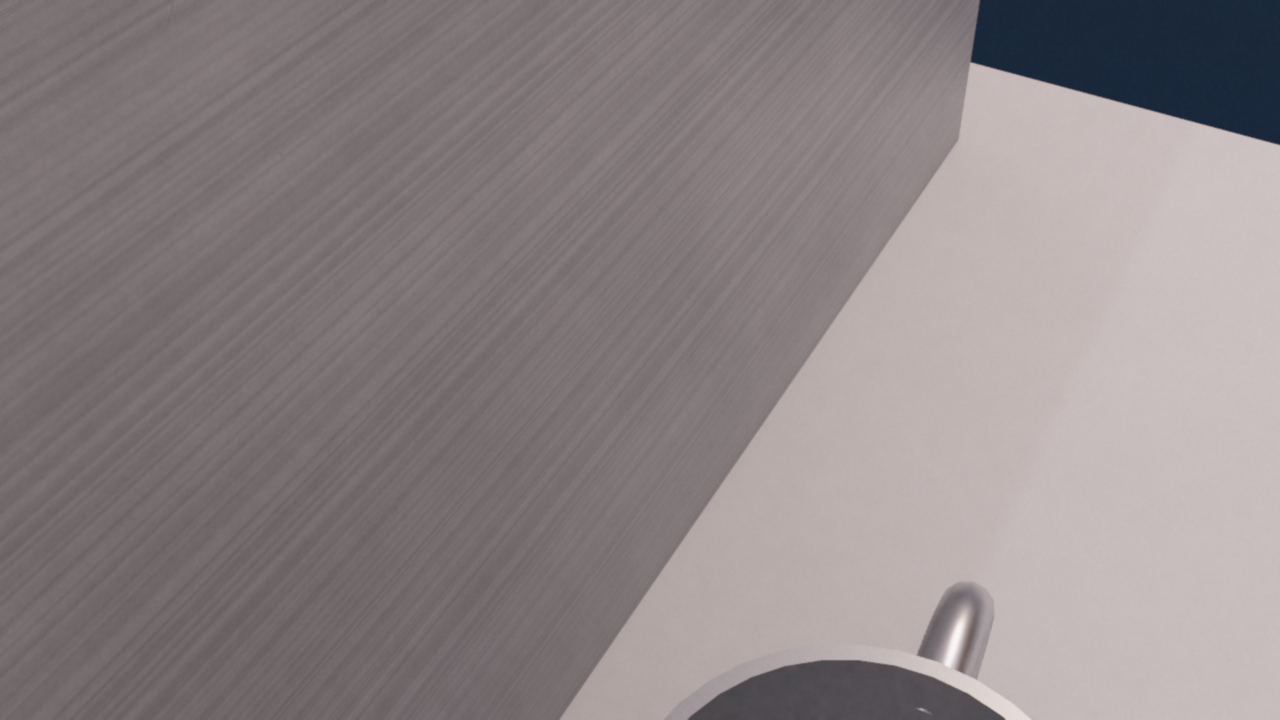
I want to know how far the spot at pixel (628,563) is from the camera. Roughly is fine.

Roughly 29 cm.

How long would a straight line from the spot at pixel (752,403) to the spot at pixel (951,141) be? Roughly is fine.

They're about 15 cm apart.

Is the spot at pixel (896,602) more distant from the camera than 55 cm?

no

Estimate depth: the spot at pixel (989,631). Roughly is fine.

About 24 cm from the camera.

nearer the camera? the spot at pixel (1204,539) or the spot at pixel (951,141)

The spot at pixel (1204,539) is nearer.

